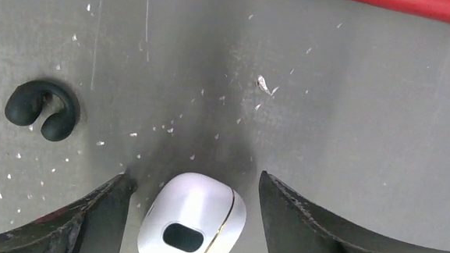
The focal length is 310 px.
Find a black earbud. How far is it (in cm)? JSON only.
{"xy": [24, 105], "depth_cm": 11.9}
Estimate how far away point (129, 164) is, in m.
0.149
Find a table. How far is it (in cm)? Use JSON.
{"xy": [358, 105], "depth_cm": 15.6}
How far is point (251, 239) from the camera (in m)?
0.175
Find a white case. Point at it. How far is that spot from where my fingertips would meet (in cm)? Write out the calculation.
Where the fingertips would meet: at (194, 180), depth: about 14.9 cm
White case: at (192, 224), depth: about 13.9 cm
Forward = object depth - fingertip depth = 13.9 - 14.9 = -1.0 cm
Right of the fingertips: about -0.1 cm
Down from the fingertips: about 1.9 cm
Distance = sqrt(forward^2 + right^2 + down^2) = sqrt((-1.0)^2 + (-0.1)^2 + 1.9^2) = 2.1 cm
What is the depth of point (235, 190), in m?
0.162
